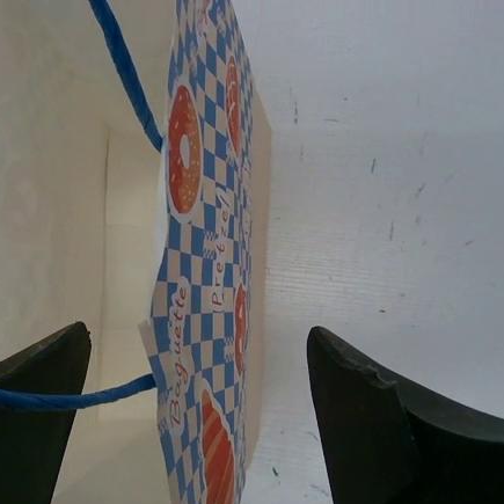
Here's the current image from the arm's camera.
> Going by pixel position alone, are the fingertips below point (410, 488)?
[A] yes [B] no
B
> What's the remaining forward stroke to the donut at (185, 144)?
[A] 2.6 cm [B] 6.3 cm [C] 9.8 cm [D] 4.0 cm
B
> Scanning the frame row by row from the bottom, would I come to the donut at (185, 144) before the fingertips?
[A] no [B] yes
A
